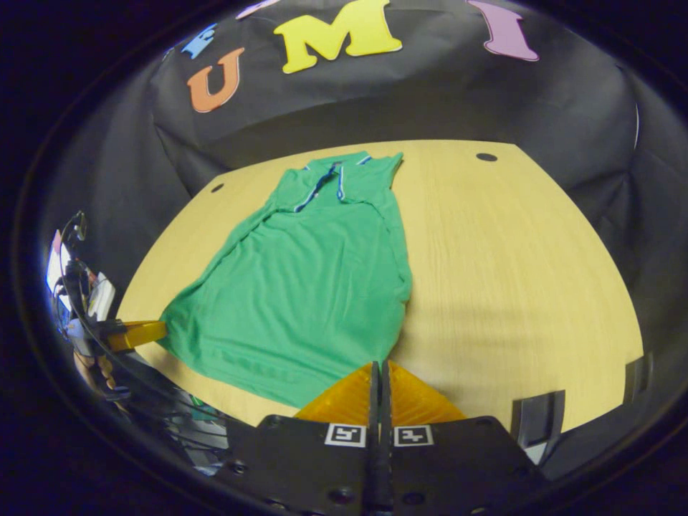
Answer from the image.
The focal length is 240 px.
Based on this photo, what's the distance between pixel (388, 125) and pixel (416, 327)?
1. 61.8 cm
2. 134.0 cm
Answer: 1.
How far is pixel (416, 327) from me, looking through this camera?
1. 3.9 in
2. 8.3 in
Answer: 2.
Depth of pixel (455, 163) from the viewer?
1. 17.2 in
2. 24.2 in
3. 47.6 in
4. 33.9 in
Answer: 1.
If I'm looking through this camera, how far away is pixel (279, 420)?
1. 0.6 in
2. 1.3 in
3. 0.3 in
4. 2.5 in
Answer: 4.
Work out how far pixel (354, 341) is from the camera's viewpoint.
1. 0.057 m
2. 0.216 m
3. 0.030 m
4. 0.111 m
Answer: 2.
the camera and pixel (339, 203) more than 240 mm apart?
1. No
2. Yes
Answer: 2.
